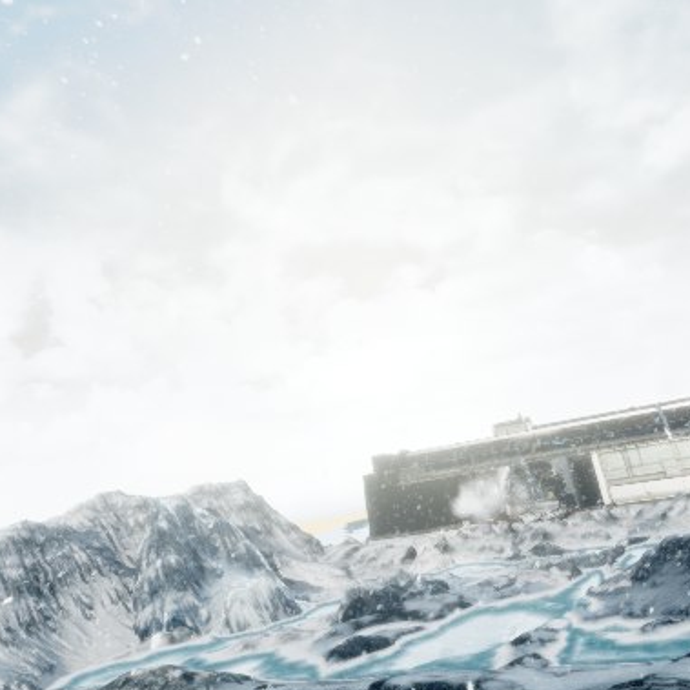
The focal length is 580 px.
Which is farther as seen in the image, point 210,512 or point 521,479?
point 521,479

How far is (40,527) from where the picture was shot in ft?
88.1

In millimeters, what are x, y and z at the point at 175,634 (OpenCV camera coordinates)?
(-6249, 10678, 23386)

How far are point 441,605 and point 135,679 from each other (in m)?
9.56

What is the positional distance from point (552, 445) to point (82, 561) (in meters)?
28.9

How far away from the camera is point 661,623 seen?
14971mm

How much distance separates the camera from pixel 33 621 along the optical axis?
23093mm

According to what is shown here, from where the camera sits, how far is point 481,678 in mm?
12834

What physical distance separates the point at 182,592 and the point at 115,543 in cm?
589

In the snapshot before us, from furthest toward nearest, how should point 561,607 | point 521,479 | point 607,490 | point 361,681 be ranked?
point 521,479, point 607,490, point 561,607, point 361,681

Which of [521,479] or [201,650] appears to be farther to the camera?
[521,479]

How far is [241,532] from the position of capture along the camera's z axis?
30.8 meters

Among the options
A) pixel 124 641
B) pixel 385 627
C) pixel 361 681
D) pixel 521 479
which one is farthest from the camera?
pixel 521 479

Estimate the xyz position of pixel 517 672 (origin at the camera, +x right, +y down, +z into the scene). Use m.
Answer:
(3.64, 6.76, 12.92)

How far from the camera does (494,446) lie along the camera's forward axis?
3738 cm

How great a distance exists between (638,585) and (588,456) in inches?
625

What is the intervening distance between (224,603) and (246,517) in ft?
32.6

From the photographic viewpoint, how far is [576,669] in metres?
12.6

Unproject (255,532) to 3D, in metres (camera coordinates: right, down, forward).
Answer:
(-4.81, 10.16, 33.61)

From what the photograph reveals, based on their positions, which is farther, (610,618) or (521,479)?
(521,479)

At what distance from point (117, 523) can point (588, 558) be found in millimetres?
22165

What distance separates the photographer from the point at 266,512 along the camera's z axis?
35.5 m

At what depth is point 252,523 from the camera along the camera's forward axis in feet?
112
